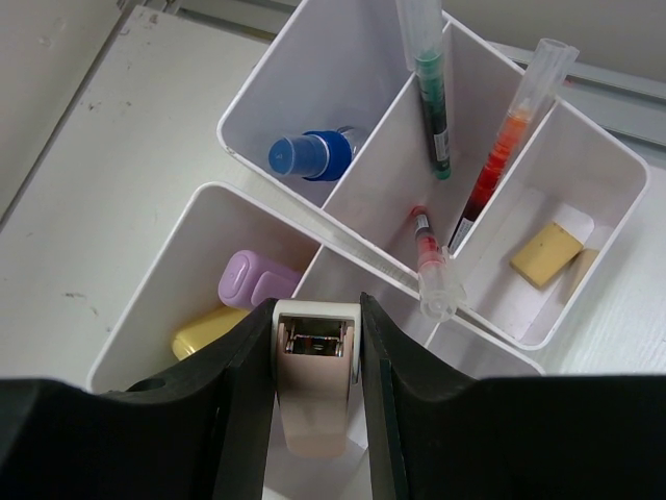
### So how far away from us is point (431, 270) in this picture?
Point (431, 270) sits about 5.8in away.

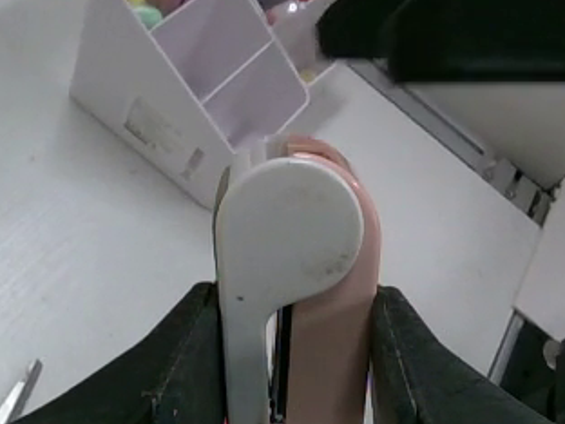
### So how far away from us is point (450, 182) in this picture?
Point (450, 182) sits about 25.9in away.

